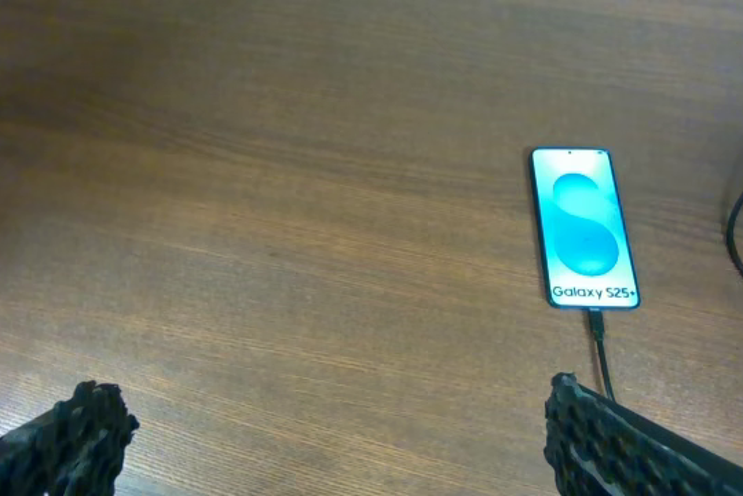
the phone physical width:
7.9 centimeters
